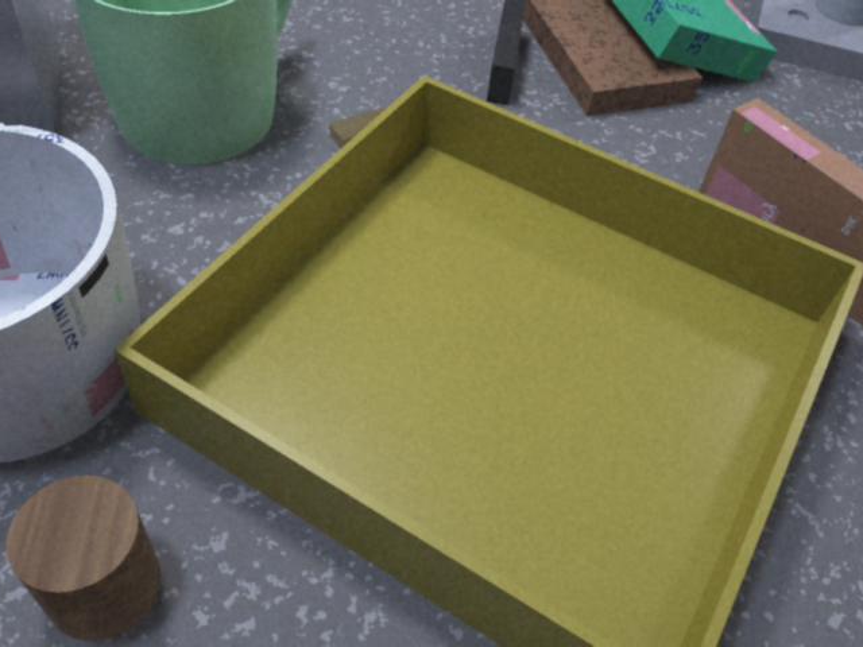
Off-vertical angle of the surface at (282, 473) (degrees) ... 0 deg
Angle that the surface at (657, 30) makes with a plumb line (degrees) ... 19 deg
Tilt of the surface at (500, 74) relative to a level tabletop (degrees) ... 89 deg
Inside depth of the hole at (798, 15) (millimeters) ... 3 mm
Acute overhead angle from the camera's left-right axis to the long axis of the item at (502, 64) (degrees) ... 81 deg
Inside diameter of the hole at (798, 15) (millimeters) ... 13 mm
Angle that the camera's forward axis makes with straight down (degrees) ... 40 deg
